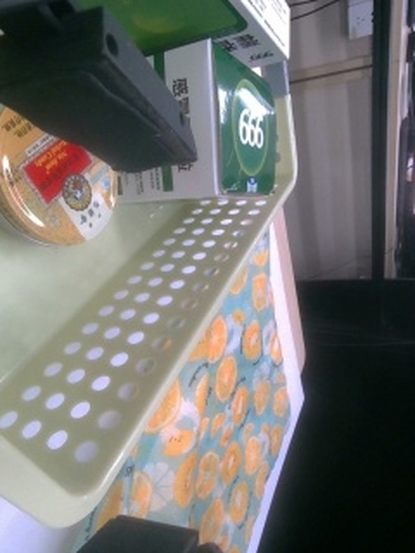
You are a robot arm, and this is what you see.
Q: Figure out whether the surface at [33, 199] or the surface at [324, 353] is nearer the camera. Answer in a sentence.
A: Of the surface at [324, 353] and the surface at [33, 199], the one in front from the camera's view is the surface at [33, 199].
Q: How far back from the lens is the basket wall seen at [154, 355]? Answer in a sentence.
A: The basket wall seen at [154, 355] sits 176 mm from the camera.
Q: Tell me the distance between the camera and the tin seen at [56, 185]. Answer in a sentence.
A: From the lens, the tin seen at [56, 185] is about 178 mm away.
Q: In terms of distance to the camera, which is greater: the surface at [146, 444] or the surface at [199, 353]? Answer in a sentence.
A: Of the surface at [146, 444] and the surface at [199, 353], the one farther from the camera is the surface at [199, 353].
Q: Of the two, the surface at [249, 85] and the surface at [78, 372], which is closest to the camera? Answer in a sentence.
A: In this photo, of the surface at [249, 85] and the surface at [78, 372], the one closer to the camera is the surface at [78, 372].
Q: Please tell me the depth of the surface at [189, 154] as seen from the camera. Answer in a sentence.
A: The camera sees the surface at [189, 154] at a depth of 90 mm.
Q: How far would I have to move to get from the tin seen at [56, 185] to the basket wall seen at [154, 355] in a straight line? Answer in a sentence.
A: In the real scene, the tin seen at [56, 185] and the basket wall seen at [154, 355] are separated by 92 mm, point to point.
